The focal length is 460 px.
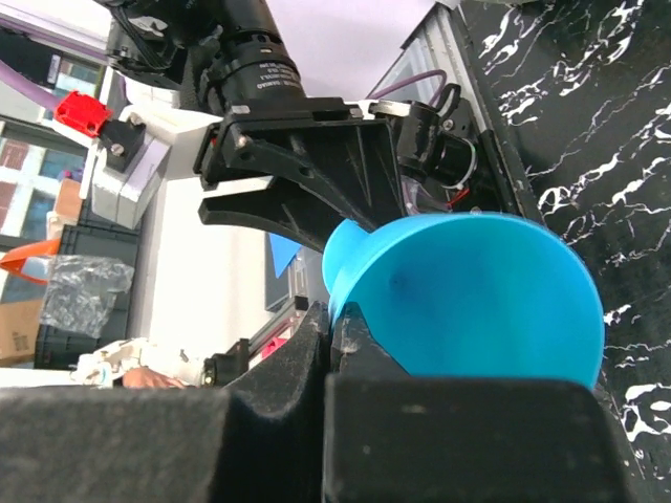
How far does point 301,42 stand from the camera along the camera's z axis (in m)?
0.739

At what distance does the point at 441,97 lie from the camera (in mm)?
538

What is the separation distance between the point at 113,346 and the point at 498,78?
3.266 ft

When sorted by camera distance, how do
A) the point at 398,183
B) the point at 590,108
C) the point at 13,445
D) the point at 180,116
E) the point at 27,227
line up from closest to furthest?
the point at 13,445
the point at 180,116
the point at 398,183
the point at 590,108
the point at 27,227

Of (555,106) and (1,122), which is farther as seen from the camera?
(1,122)

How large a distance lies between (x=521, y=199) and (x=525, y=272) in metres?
0.360

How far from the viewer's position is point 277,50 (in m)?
0.290

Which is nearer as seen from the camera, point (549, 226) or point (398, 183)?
point (398, 183)

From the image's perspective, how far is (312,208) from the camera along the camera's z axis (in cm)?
30.8

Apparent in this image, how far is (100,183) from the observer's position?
0.226 metres

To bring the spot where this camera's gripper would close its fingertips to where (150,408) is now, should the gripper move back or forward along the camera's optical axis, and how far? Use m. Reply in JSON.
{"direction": "back", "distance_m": 0.116}

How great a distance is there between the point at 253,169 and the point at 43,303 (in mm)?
2196

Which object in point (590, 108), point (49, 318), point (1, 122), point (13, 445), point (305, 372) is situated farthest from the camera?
point (1, 122)

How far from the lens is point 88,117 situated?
0.217 meters

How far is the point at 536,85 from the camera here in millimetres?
502

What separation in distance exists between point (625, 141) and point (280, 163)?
0.333 m

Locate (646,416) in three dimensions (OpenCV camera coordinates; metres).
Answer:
(0.245, 0.130, 0.341)

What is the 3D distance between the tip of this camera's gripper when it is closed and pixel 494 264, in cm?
6.9

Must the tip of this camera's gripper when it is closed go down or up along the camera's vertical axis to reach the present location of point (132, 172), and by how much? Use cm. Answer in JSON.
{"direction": "up", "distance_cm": 5.8}

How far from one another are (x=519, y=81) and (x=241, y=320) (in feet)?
6.662

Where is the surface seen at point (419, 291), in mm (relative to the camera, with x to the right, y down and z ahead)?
(38, 18, 202)

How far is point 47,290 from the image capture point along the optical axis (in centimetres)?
206.9

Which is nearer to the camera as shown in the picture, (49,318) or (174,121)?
(174,121)

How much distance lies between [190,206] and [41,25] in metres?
1.883

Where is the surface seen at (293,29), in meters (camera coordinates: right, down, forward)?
(-0.066, -0.348, 0.719)

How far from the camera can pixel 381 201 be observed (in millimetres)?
268

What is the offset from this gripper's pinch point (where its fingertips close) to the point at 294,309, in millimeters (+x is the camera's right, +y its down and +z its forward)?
(-82, 98, 773)
